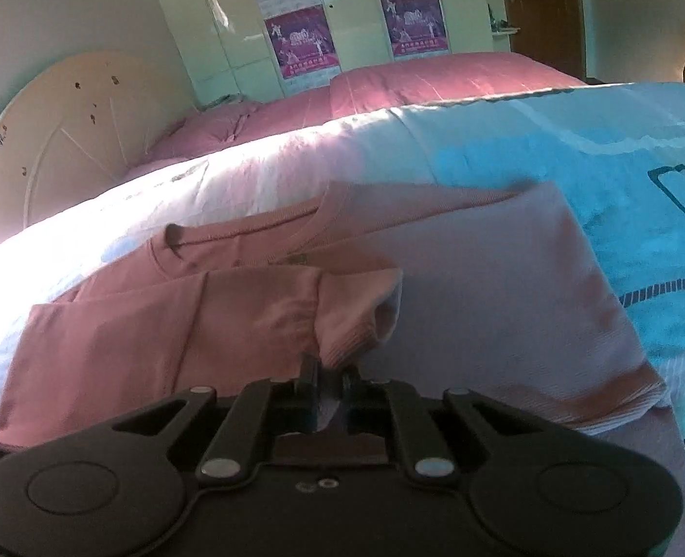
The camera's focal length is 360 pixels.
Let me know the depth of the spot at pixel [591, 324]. I'd estimate 0.169m.
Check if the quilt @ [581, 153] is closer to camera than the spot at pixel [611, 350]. No
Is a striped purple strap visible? No
